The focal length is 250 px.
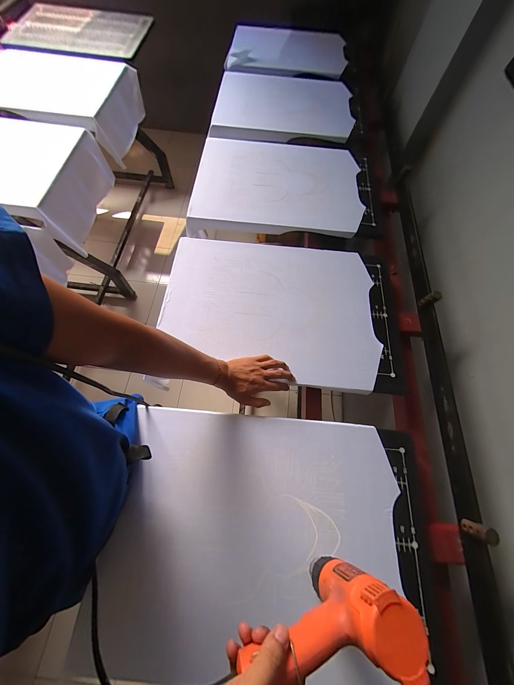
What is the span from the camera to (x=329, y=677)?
39.4cm

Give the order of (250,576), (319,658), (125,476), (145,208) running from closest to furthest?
(319,658)
(125,476)
(250,576)
(145,208)

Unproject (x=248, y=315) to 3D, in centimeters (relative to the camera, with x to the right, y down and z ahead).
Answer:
(-2.2, -7.0, 62.2)

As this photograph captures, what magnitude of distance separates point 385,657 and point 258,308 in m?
0.57

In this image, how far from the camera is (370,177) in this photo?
871 mm

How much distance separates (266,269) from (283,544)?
620mm

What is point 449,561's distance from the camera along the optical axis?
18.15 inches

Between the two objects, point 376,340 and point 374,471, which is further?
point 376,340

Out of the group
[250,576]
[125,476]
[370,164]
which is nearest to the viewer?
[125,476]

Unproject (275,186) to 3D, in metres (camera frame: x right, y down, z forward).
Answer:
(0.061, -0.517, 0.812)

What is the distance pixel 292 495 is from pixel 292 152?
1.08 metres

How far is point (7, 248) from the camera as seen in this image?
210 mm

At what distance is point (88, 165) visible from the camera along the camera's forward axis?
40.42 inches

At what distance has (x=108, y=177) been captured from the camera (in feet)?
3.45

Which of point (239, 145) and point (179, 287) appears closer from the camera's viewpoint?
point (179, 287)

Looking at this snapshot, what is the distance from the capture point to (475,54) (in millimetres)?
682

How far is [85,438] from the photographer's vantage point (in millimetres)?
271

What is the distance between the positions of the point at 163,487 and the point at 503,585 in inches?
26.82

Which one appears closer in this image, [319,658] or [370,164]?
[319,658]

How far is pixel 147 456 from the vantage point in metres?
0.42

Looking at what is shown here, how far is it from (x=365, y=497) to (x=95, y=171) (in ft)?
4.82

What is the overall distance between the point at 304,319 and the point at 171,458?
1.411 ft

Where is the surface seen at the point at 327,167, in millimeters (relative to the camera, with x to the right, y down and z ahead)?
(245, -603, 847)
